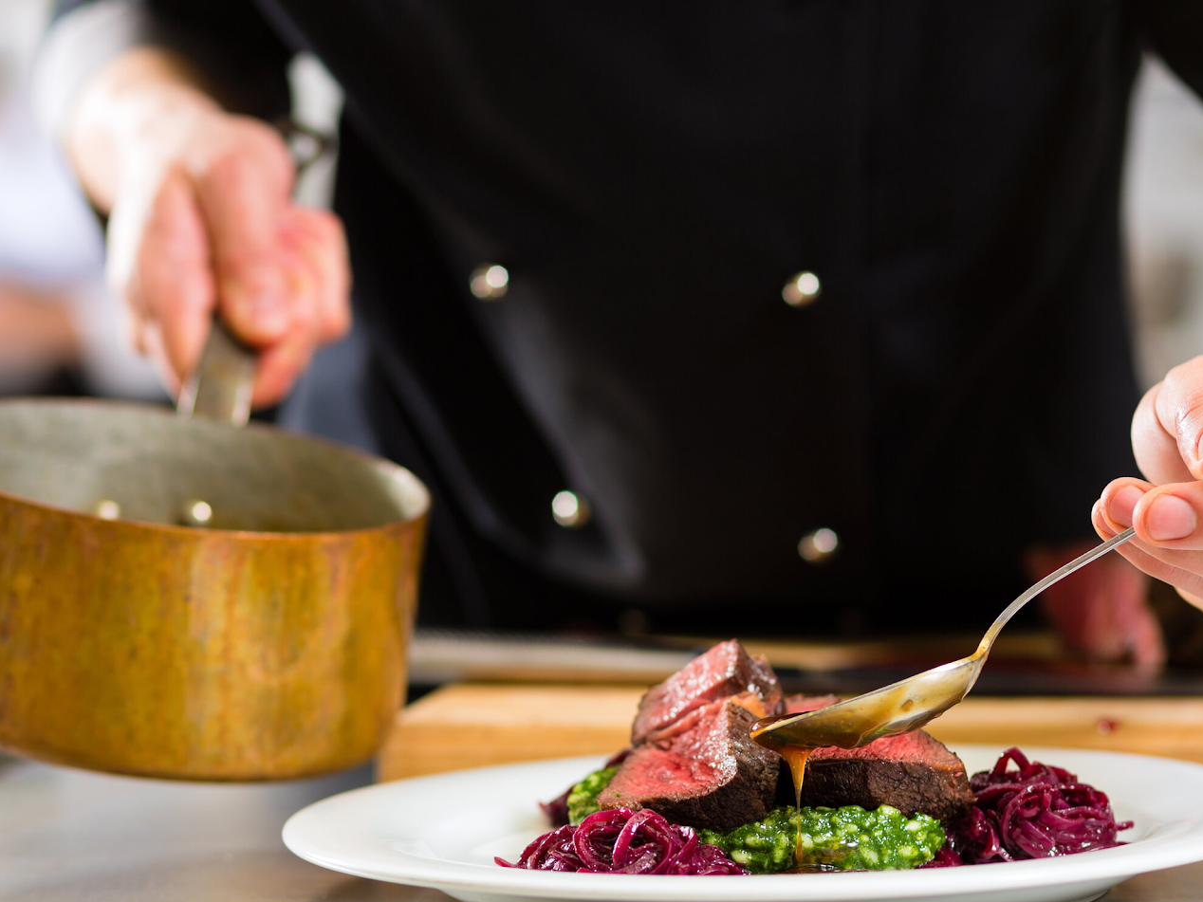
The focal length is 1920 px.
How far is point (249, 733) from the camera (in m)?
0.60
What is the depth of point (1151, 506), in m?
0.51
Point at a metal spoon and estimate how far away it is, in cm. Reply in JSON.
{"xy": [927, 683], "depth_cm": 54.8}
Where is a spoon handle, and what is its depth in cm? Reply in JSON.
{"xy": [1115, 539], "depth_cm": 52.6}
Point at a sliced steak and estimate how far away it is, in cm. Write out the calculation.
Position in the image: (886, 777)
Edges: (780, 776), (967, 779)
Size in pixels = √((967 - 780)² + (779 - 776)²) = 187 px
True size ≈ 5.4 cm
Distance from the camera = focal length · true size / size in pixels = 1920 · 5.4 / 187 = 55.4 cm
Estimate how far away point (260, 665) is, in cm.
60.2
